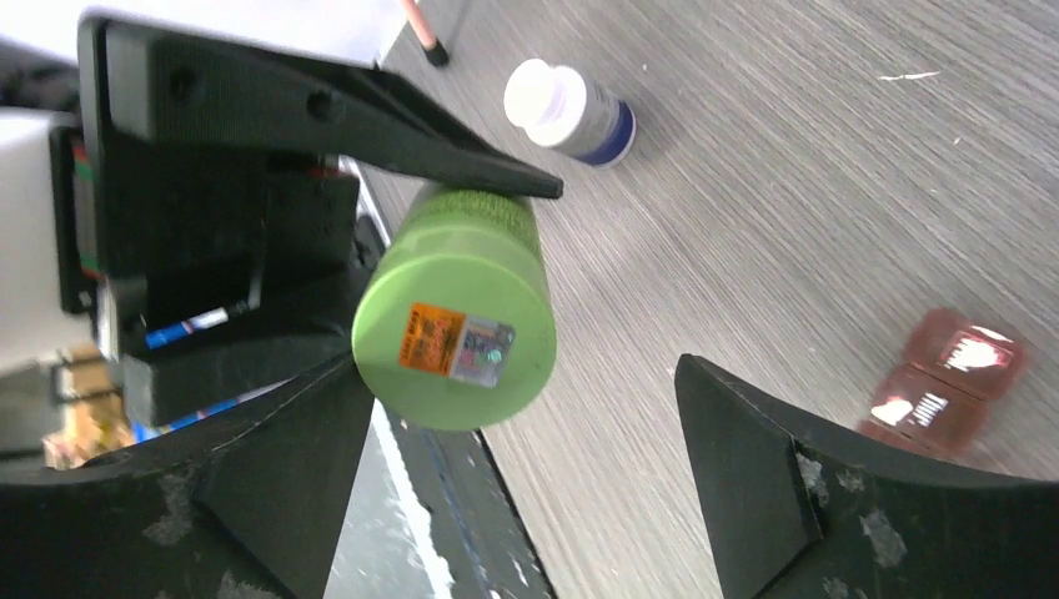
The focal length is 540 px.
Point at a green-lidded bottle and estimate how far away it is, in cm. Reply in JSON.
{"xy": [453, 323], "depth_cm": 12.7}
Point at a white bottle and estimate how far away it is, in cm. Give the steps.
Location: (575, 119)
Edges: (552, 148), (586, 79)
Size in the image = sqrt((586 - 552)^2 + (148 - 79)^2) = 77 px
Real size ≈ 4.6 cm
Depth = focal length * real size / size in the image = 540 * 4.6 / 77 = 32.3 cm
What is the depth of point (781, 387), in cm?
30.1
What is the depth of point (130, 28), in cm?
10.9
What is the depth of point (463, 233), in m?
0.133
